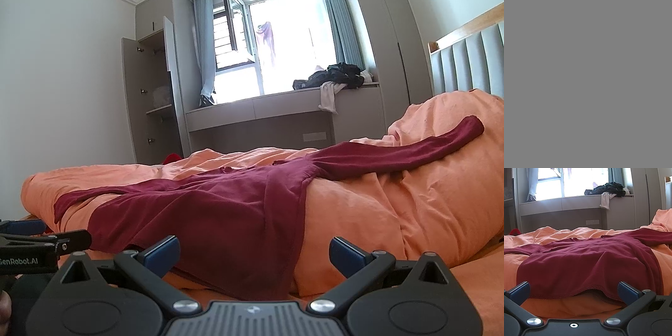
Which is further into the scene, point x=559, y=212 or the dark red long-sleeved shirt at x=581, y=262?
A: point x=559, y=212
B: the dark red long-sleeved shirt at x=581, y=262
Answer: A
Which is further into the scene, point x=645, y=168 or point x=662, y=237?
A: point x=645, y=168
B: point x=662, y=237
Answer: A
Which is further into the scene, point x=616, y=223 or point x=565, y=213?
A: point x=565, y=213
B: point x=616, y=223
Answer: A
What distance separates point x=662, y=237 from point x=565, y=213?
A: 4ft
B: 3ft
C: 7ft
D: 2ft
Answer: C
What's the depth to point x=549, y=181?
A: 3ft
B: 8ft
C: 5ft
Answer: B
